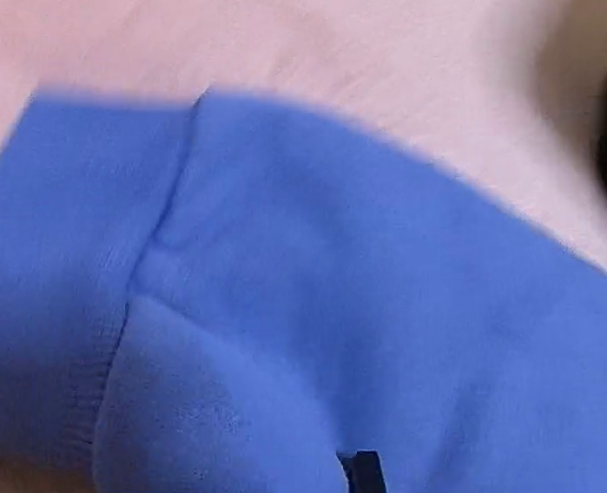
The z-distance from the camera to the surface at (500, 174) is 18.3 cm.
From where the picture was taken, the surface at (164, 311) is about 11.5 cm away.
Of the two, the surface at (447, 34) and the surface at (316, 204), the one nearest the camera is the surface at (316, 204).
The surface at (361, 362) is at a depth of 12.7 cm.
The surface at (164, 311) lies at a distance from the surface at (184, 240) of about 2.0 cm.
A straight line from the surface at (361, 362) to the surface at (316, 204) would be 4.3 cm long.
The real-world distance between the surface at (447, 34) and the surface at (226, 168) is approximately 12.7 cm.
